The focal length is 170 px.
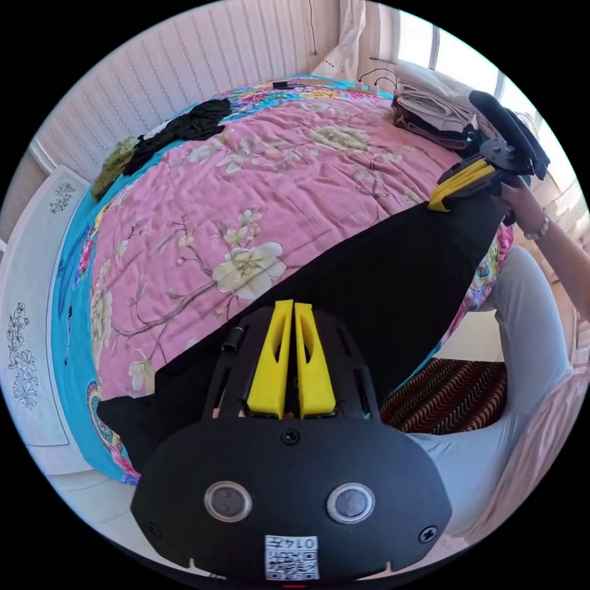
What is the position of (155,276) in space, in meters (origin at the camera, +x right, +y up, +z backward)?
(-0.267, 0.047, -0.261)

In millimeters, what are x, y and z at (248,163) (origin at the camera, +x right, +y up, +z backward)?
(-121, 341, -340)

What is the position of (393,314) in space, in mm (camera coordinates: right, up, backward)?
(134, -19, -221)

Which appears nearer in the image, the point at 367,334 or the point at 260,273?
the point at 367,334

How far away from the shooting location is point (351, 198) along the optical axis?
11.27 inches

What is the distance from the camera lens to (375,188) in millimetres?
293

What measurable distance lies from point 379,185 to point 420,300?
253mm

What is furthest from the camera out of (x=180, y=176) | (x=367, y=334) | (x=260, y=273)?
(x=180, y=176)

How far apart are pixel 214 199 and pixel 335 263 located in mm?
287

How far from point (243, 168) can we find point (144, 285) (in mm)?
346

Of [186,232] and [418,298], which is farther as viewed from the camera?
[186,232]

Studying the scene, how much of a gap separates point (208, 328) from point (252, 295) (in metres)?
0.08

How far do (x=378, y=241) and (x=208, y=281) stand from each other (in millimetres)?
277

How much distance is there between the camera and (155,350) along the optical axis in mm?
225

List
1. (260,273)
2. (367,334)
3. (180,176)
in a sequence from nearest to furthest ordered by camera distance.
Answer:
(367,334)
(260,273)
(180,176)

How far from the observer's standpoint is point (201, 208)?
29.8 cm

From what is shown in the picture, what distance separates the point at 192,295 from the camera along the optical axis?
0.25 m

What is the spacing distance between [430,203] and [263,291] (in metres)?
0.38

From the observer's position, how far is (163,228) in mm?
293

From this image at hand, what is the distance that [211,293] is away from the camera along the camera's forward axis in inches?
9.70

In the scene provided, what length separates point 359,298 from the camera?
227 mm

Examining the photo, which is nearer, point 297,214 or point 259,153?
point 297,214

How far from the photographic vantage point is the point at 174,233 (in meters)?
0.28
